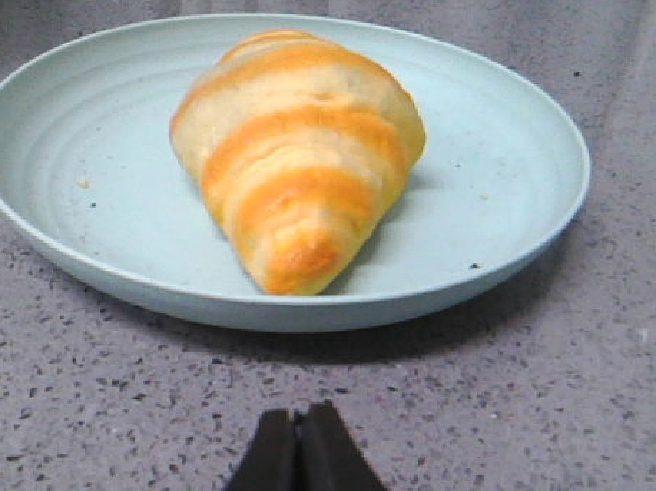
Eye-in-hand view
How far off are the gripper fingertips from the croissant? [inches]
=> 4.2 inches.
